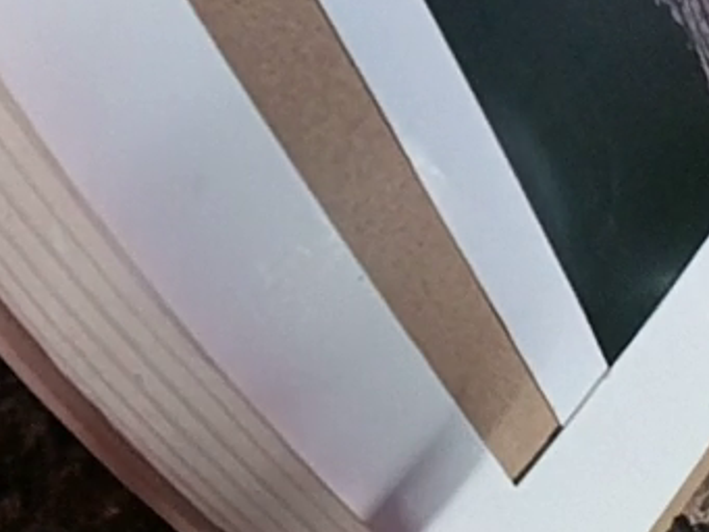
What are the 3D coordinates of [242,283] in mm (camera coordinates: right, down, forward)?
(-16, 3, 101)

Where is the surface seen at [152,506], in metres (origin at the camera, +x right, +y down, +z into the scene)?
(-0.030, 0.036, 0.100)

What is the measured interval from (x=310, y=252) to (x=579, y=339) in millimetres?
62

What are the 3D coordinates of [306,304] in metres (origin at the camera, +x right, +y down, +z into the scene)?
(-0.007, 0.006, 0.106)

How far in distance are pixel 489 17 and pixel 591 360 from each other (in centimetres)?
7.1

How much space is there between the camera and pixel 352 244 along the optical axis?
0.108 metres

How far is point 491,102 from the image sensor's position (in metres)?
0.118

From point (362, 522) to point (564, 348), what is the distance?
52 mm

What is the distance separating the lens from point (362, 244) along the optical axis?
0.109 metres

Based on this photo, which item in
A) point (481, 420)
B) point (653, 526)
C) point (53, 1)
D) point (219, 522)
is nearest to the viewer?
point (53, 1)

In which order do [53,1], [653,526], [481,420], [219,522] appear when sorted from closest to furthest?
[53,1] < [219,522] < [481,420] < [653,526]

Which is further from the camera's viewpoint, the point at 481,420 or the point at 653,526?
the point at 653,526

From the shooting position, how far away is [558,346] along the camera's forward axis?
13.4 cm

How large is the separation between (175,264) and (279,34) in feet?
0.116

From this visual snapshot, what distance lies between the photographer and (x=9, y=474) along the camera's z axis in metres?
0.090

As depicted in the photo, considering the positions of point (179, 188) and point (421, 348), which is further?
point (421, 348)

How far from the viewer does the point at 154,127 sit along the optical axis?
91mm

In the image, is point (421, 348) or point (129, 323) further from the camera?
point (421, 348)

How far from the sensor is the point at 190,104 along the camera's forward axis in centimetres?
9.3

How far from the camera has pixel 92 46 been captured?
0.085 m

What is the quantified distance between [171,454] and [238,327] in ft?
0.069

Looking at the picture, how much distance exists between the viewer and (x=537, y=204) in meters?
0.126

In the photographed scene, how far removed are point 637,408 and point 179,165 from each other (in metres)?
0.112
